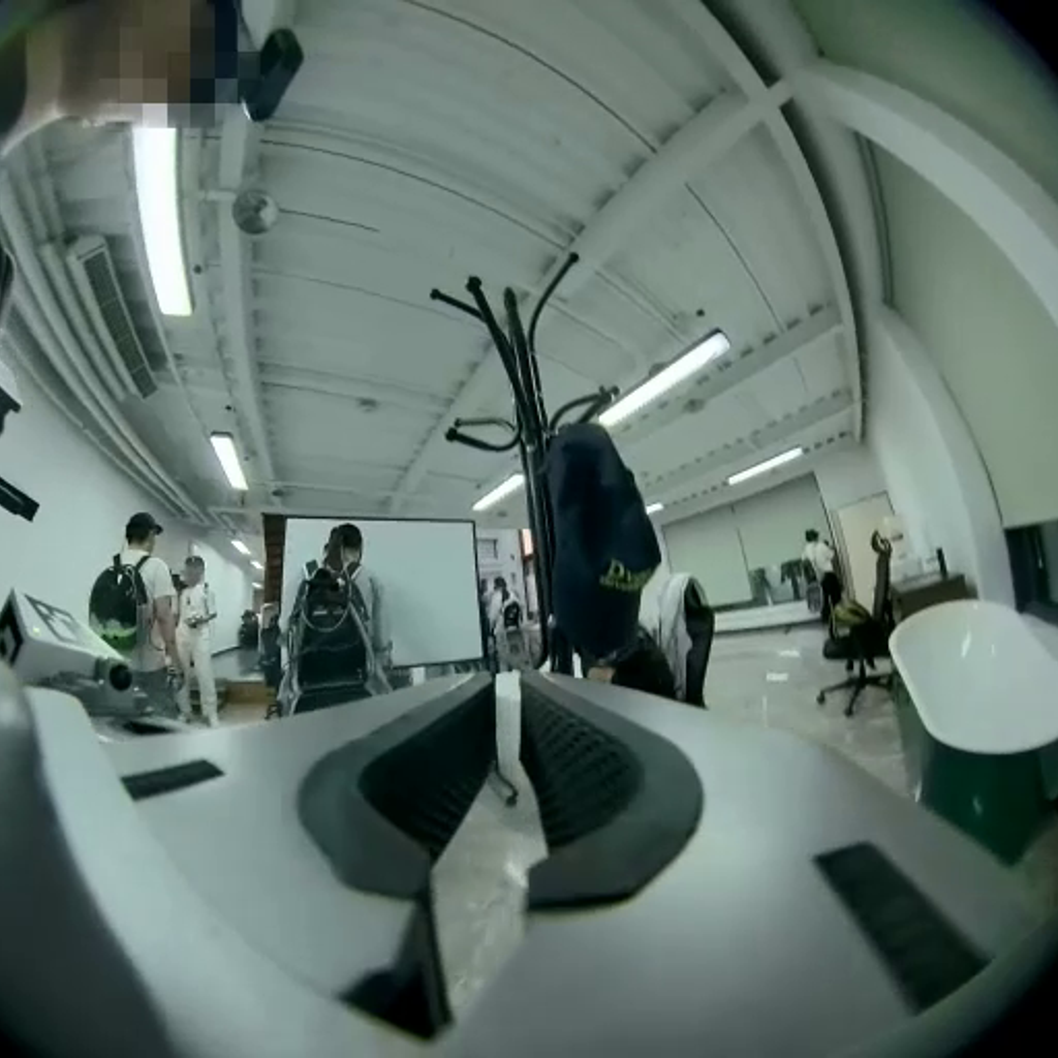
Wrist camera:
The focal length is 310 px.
From this photo, how wide is the cap near (608, 552)? Measure in millimetres. -> Around 113 mm.
